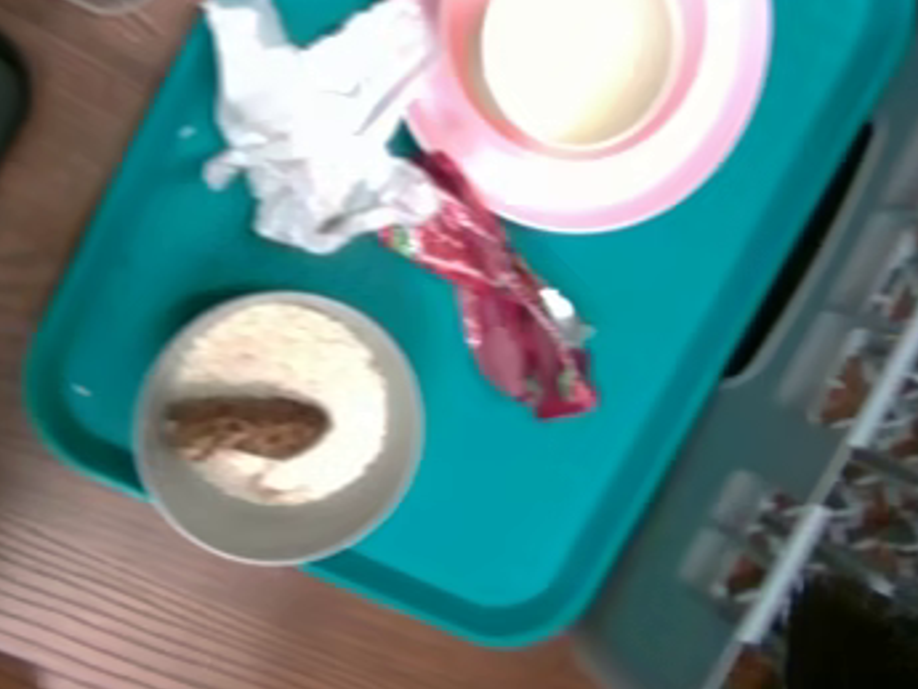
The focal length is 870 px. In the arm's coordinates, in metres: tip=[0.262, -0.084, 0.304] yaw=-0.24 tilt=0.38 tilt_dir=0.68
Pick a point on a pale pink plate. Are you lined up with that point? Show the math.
Pale pink plate: at (576, 195)
Where the gripper would land: (219, 269)
Offset right in the picture ~ 0.164 m
Offset up in the picture ~ 0.035 m
Picture right, in the arm's axes = (cos(yaw), sin(yaw)) = (cos(-0.24), sin(-0.24)) = (0.971, -0.238)
Picture up, in the arm's axes = (-sin(yaw), cos(yaw)) = (0.238, 0.971)
Move = offset right * picture right + offset up * picture up = 0.164 * (0.971, -0.238) + 0.035 * (0.238, 0.971) = (0.168, -0.005) m
New position = tip + move = (0.262, -0.084) + (0.168, -0.005) = (0.430, -0.089) m
Distance to move = sqrt(0.168**2 + (-0.005)**2) = 0.168 m
Lined up (within 0.02 m)? 0.168 >= 0.02, so no
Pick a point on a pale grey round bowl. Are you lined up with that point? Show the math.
Pale grey round bowl: at (251, 530)
Where the gripper would land: (219, 269)
Offset right in the picture ~ 0.010 m
Offset up in the picture ~ -0.113 m
Picture right, in the arm's axes = (cos(yaw), sin(yaw)) = (cos(-0.24), sin(-0.24)) = (0.971, -0.238)
Picture up, in the arm's axes = (-sin(yaw), cos(yaw)) = (0.238, 0.971)
Move = offset right * picture right + offset up * picture up = 0.010 * (0.971, -0.238) + (-0.113) * (0.238, 0.971) = (-0.017, -0.112) m
New position = tip + move = (0.262, -0.084) + (-0.017, -0.112) = (0.245, -0.196) m
Distance to move = sqrt((-0.017)**2 + (-0.112)**2) = 0.113 m
Lined up (within 0.02 m)? 0.113 >= 0.02, so no
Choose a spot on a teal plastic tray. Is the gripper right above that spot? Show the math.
Teal plastic tray: at (488, 557)
Where the gripper would land: (219, 269)
Offset right in the picture ~ 0.134 m
Offset up in the picture ~ -0.152 m
Picture right, in the arm's axes = (cos(yaw), sin(yaw)) = (cos(-0.24), sin(-0.24)) = (0.971, -0.238)
Picture up, in the arm's axes = (-sin(yaw), cos(yaw)) = (0.238, 0.971)
Move = offset right * picture right + offset up * picture up = 0.134 * (0.971, -0.238) + (-0.152) * (0.238, 0.971) = (0.094, -0.179) m
New position = tip + move = (0.262, -0.084) + (0.094, -0.179) = (0.356, -0.263) m
Distance to move = sqrt(0.094**2 + (-0.179)**2) = 0.202 m
Lined up (within 0.02 m)? 0.202 >= 0.02, so no
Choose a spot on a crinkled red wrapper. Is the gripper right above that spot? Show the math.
Crinkled red wrapper: at (533, 363)
Where the gripper would land: (219, 269)
Offset right in the picture ~ 0.139 m
Offset up in the picture ~ -0.041 m
Picture right, in the arm's axes = (cos(yaw), sin(yaw)) = (cos(-0.24), sin(-0.24)) = (0.971, -0.238)
Picture up, in the arm's axes = (-sin(yaw), cos(yaw)) = (0.238, 0.971)
Move = offset right * picture right + offset up * picture up = 0.139 * (0.971, -0.238) + (-0.041) * (0.238, 0.971) = (0.125, -0.073) m
New position = tip + move = (0.262, -0.084) + (0.125, -0.073) = (0.387, -0.157) m
Distance to move = sqrt(0.125**2 + (-0.073)**2) = 0.145 m
Lined up (within 0.02 m)? 0.145 >= 0.02, so no
